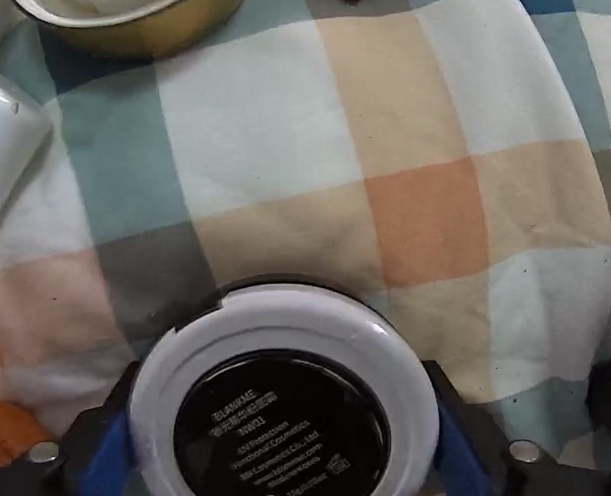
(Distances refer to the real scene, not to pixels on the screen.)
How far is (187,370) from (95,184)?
51 millimetres

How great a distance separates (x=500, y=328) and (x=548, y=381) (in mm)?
30

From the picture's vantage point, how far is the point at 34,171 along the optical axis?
0.308ft

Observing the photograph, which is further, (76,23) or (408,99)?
(408,99)

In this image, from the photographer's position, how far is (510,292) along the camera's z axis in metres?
0.108

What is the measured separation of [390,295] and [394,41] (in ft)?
0.216

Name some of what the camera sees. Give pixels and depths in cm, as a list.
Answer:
- checked quilt [347, 144]: 9.8 cm

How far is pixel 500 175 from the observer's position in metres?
0.103

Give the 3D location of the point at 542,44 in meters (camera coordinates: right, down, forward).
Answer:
(0.066, -0.056, 0.094)

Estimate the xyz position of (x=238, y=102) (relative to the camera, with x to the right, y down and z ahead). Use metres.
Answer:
(-0.016, -0.035, 0.097)

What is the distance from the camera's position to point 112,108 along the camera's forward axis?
0.312 feet

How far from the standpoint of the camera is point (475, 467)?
0.239ft

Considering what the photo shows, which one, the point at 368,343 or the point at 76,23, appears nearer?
the point at 76,23

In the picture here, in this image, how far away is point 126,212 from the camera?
96 millimetres

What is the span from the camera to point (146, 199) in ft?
0.315

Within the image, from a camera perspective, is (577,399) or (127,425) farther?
(577,399)

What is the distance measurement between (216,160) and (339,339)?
5.0cm

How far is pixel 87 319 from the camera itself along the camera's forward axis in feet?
0.323
